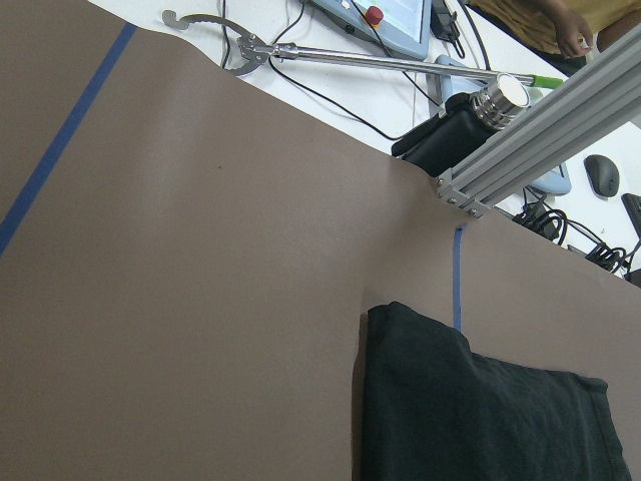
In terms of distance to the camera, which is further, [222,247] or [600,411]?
[600,411]

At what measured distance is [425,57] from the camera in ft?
2.716

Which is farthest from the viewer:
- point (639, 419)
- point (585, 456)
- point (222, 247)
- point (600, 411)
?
point (639, 419)

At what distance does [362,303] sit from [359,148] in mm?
185

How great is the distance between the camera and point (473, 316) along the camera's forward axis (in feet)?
1.637

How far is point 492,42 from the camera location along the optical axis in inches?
40.74

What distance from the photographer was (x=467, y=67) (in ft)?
2.774

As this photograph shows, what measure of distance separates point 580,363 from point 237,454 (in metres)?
0.432

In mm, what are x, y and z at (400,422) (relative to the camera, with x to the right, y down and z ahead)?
(67, 151, 393)

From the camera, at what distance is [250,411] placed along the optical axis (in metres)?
0.343

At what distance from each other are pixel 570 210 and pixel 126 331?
85.3 centimetres

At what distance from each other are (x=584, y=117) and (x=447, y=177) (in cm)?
15.6

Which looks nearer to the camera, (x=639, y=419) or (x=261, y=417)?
(x=261, y=417)

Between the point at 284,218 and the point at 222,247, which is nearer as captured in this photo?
the point at 222,247

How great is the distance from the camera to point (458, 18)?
1.003m

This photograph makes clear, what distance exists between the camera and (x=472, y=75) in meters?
0.852

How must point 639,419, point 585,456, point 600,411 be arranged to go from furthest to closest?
point 639,419 > point 600,411 > point 585,456

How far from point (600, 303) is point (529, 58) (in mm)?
706

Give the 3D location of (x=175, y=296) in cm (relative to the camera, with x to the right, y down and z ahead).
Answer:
(-11.0, 4.0, 35.2)

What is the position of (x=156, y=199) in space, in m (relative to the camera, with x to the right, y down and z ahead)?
(-0.133, -0.035, 0.378)

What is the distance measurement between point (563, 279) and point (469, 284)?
17.9 cm

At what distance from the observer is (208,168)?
41.4cm

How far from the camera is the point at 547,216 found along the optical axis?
767 mm
